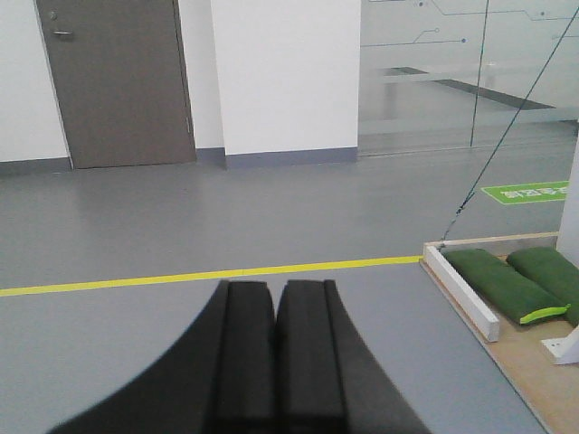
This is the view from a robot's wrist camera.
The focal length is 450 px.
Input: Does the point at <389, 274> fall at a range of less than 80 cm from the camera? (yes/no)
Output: no
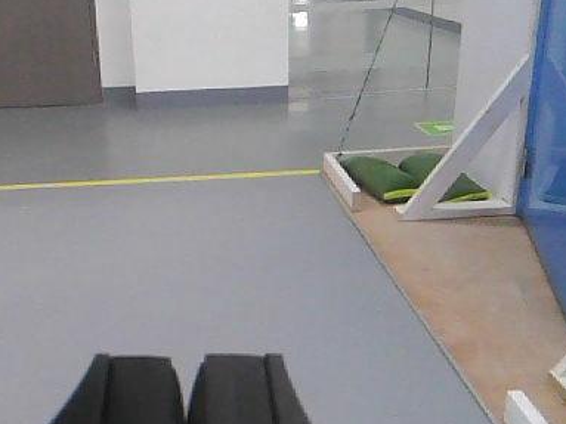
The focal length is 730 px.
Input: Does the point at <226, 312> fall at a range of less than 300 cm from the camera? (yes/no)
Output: yes
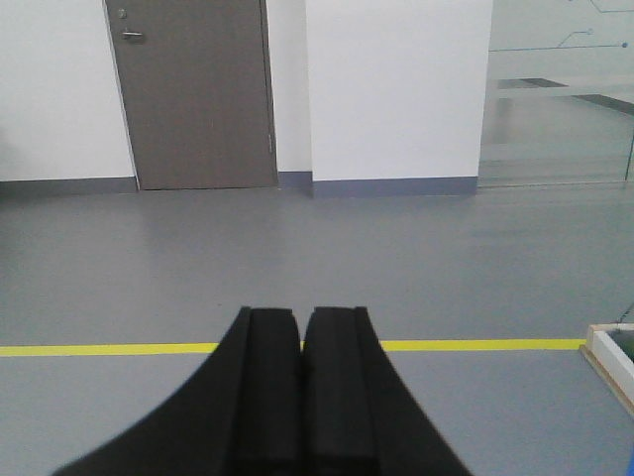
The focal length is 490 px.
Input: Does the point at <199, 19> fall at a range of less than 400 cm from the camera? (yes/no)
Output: yes
